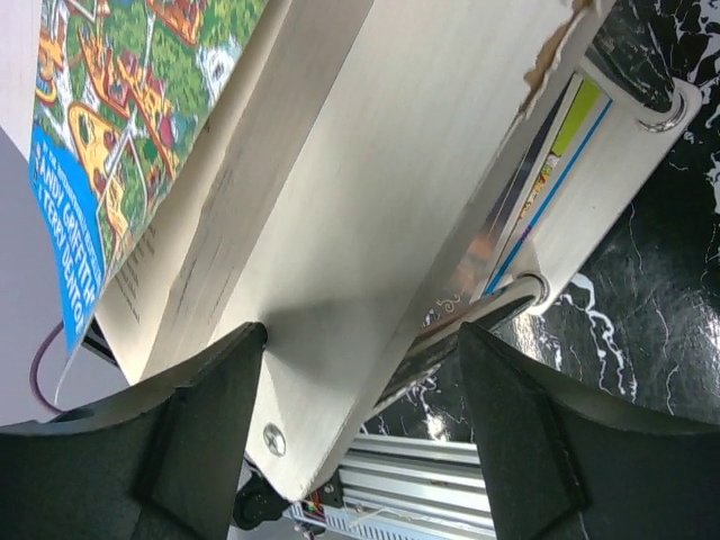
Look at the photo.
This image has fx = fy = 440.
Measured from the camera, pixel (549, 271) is 36.1 cm away.
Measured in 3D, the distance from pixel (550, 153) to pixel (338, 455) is 24.8 cm.
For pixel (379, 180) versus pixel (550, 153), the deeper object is pixel (550, 153).
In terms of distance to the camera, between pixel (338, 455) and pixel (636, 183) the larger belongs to pixel (636, 183).
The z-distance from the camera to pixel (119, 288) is 16.4 cm.
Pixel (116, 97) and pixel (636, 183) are 33.0 cm apart.
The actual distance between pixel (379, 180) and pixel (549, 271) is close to 28.8 cm.
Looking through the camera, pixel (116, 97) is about 14.2 cm away.
